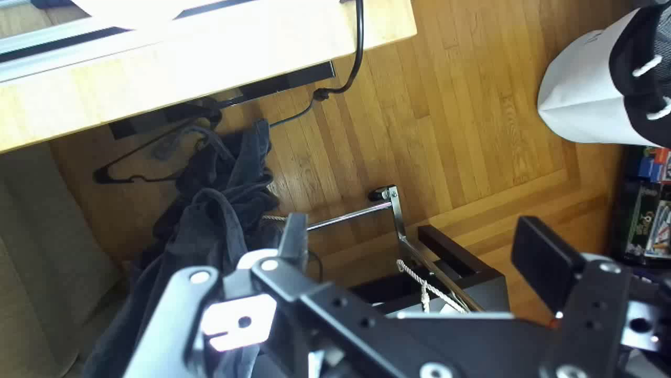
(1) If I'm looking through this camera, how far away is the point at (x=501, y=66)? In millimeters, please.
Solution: 1364
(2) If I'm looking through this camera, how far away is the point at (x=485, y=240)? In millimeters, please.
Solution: 1486
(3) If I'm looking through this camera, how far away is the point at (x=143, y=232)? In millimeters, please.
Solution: 1233
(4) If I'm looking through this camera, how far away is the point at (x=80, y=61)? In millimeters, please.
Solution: 497
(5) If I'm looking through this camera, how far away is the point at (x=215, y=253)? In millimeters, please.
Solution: 989
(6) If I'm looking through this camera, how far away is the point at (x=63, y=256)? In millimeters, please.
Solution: 981
